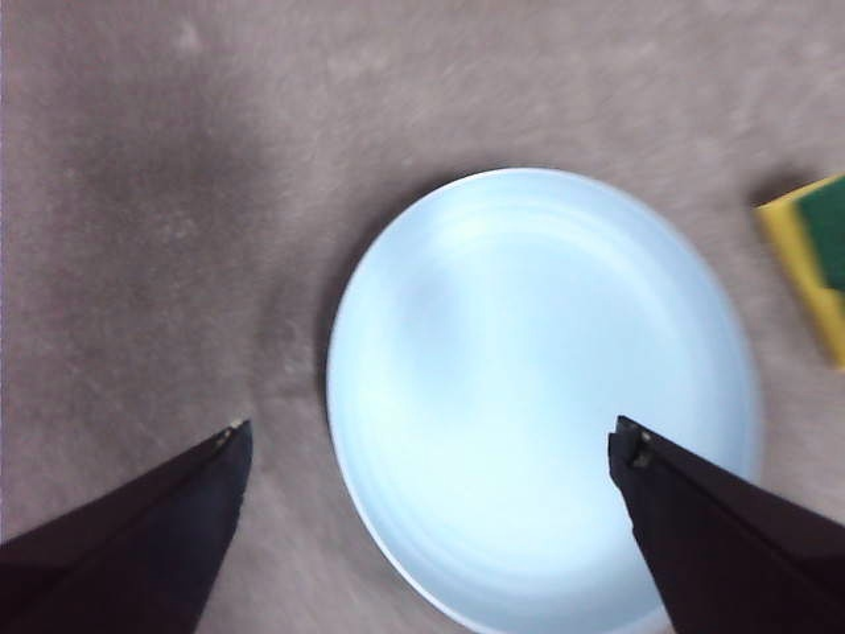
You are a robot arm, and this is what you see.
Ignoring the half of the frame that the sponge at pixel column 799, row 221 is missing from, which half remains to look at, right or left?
right
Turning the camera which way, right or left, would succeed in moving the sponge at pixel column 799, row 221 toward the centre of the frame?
right
